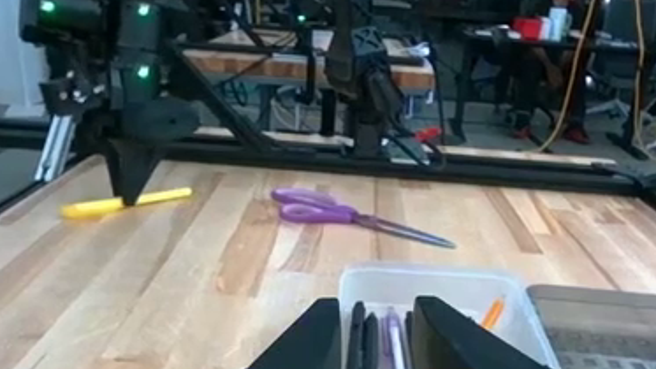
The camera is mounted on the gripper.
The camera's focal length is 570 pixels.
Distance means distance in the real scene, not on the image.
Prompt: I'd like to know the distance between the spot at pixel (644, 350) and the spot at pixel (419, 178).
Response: approx. 40.3 centimeters

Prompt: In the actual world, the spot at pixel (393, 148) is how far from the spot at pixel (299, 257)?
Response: approx. 30.5 centimeters

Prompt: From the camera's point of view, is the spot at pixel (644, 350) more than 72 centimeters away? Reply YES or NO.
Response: NO

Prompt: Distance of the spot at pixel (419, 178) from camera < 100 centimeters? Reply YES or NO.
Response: YES

